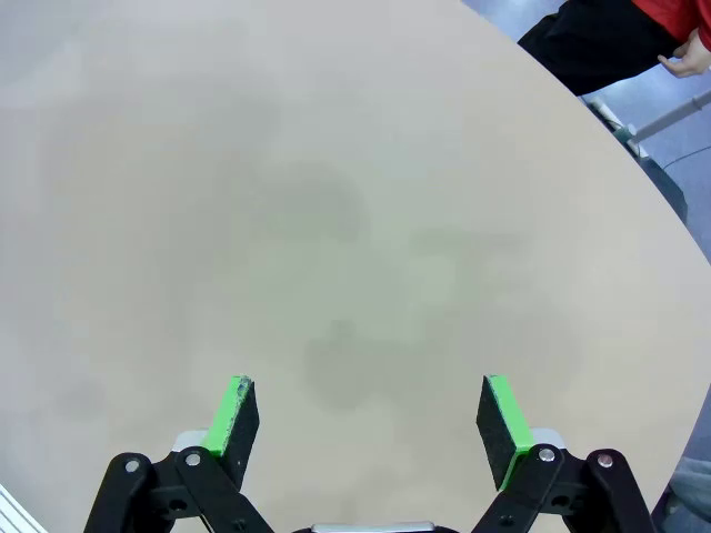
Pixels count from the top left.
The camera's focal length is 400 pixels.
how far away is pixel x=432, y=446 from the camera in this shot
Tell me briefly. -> Pixel x=432, y=446 has a depth from the camera of 26.4 cm.
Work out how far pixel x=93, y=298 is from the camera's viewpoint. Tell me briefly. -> The camera sees pixel x=93, y=298 at a depth of 23.6 cm.
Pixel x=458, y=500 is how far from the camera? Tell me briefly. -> Pixel x=458, y=500 has a depth from the camera of 26.2 cm.
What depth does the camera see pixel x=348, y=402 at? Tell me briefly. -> The image puts pixel x=348, y=402 at a depth of 25.8 cm.
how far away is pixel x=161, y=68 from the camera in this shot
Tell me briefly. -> Pixel x=161, y=68 sits 26.3 cm from the camera.
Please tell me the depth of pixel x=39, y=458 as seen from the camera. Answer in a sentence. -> From the look of it, pixel x=39, y=458 is 21.1 cm from the camera.
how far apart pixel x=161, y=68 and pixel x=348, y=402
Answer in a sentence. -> Measured point to point, pixel x=161, y=68 and pixel x=348, y=402 are 28.8 cm apart.
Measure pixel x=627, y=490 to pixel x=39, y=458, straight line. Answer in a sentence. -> Taking depth into account, pixel x=627, y=490 and pixel x=39, y=458 are 34.6 cm apart.
